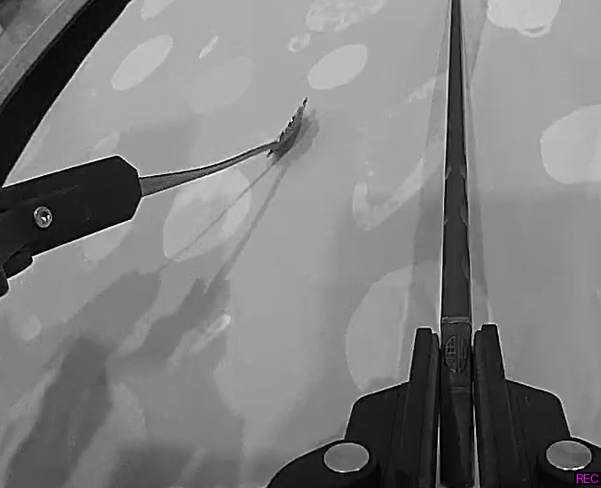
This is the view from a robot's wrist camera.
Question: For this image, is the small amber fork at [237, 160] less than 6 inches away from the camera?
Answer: No.

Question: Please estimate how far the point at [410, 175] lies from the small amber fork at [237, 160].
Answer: Roughly 3.4 inches in a straight line.

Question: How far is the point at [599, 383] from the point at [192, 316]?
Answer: Close to 5.7 inches.

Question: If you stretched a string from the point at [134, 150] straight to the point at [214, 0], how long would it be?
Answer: 5.2 inches

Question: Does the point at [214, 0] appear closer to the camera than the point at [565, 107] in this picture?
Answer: No.

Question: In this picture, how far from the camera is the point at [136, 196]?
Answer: About 6.5 inches.

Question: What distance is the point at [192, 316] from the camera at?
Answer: It's about 8.4 inches away.

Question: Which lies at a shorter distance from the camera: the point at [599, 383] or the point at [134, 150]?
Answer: The point at [599, 383] is in front.

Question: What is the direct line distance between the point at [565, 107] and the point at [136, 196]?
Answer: 5.8 inches

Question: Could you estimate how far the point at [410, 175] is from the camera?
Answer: About 7.8 inches from the camera.

